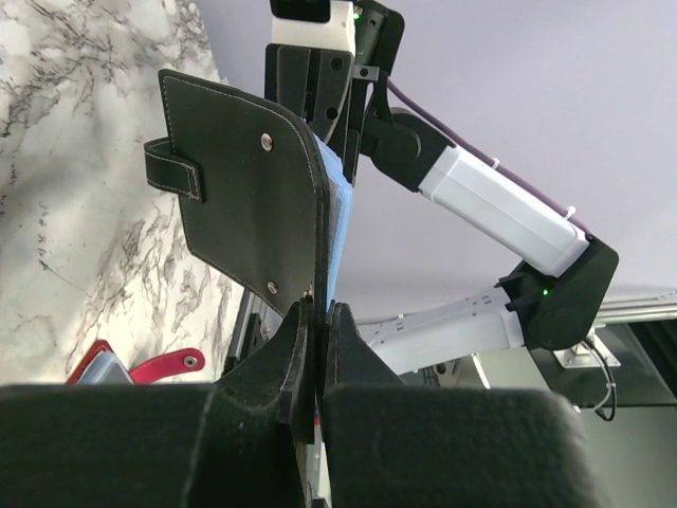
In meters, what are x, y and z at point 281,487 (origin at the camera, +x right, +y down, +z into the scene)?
(-0.010, 0.038, 0.068)

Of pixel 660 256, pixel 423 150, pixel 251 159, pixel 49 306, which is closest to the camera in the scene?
pixel 251 159

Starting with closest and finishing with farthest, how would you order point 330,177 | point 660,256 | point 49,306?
point 330,177 → point 49,306 → point 660,256

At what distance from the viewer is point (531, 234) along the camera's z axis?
405mm

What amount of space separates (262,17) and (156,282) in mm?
381

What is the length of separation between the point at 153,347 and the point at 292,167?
0.26 m

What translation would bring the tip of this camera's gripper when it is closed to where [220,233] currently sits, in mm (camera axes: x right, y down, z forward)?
(-48, -30, 36)

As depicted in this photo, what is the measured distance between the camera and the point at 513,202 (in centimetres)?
39.0

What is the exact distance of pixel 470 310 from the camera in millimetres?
467

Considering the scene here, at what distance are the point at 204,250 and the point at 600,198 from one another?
0.71m

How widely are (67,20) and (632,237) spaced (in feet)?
2.82

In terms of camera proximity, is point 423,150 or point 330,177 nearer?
point 330,177

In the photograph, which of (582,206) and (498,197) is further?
(582,206)

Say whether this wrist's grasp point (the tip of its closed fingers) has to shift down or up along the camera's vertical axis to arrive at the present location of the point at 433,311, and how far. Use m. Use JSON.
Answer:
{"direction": "down", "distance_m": 0.044}

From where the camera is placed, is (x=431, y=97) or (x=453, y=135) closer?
(x=453, y=135)

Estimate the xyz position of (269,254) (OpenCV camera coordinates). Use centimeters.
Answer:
(-2.8, -0.2, 16.0)

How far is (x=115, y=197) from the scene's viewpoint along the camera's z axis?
0.986ft

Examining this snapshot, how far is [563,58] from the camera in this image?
21.93 inches

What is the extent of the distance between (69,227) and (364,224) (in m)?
0.54

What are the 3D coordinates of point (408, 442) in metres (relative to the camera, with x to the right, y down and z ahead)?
(0.005, 0.014, 0.031)

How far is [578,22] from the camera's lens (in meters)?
0.53

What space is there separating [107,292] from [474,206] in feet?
1.03

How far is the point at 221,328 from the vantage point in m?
0.48

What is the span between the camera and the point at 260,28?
0.54 metres

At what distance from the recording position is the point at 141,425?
31 millimetres

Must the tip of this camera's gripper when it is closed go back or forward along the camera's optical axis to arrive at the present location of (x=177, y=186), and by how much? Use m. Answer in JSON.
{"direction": "forward", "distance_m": 0.040}

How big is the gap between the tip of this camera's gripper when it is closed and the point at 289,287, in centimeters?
1.6
